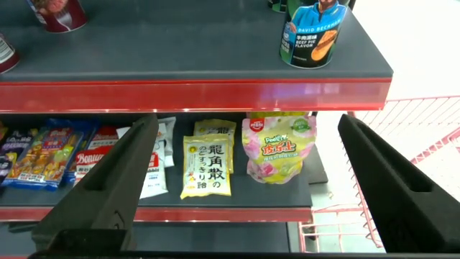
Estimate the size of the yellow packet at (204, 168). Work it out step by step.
True span ≈ 18.9 cm
Endpoints: (204, 135), (205, 195)
Apparent span = √((205 − 204)² + (195 − 135)²) = 60 px
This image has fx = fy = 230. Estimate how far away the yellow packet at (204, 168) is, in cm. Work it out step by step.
Depth = focal length × true span / apparent span = 230 × 18.9 / 60 = 72.5 cm
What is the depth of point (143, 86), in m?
0.284
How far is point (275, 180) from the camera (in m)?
0.714
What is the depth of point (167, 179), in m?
0.698
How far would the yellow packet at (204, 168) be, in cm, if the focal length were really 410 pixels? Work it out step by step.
Depth = focal length × true span / apparent span = 410 × 18.9 / 60 = 129.1 cm
